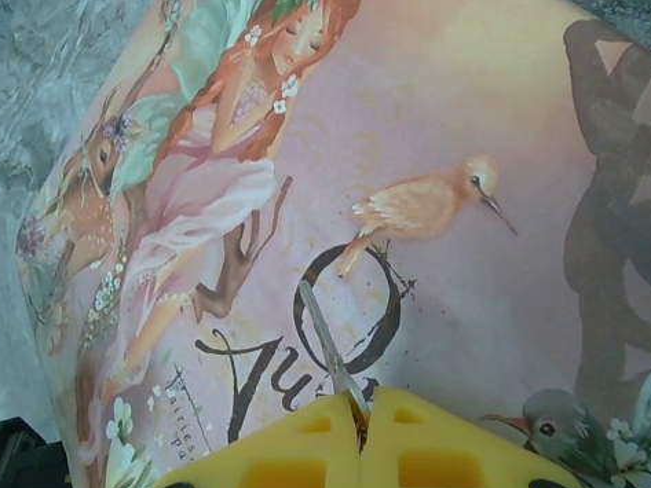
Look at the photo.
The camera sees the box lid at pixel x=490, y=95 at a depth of 9.5 cm.
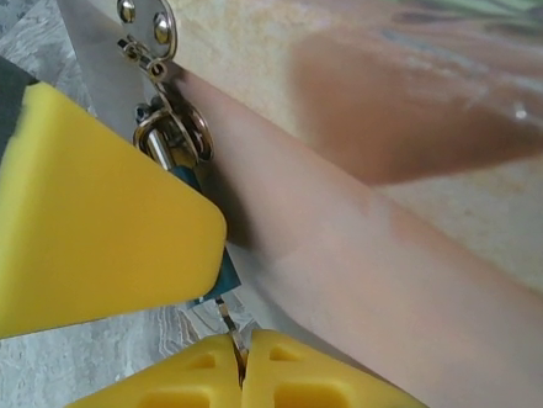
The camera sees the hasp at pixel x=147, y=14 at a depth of 7.8 cm.
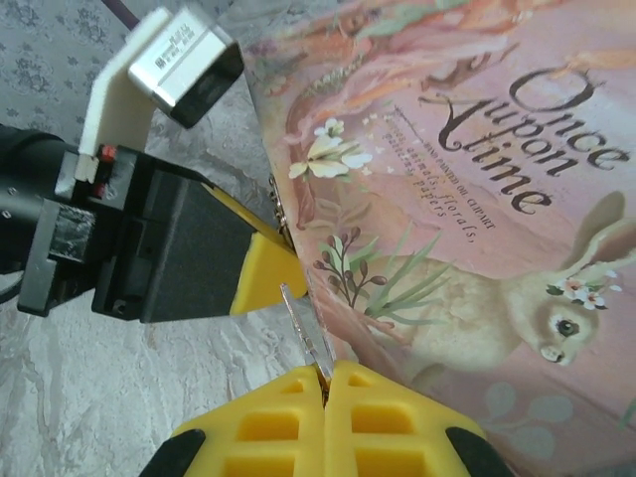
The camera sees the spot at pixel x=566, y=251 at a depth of 11.4 cm.
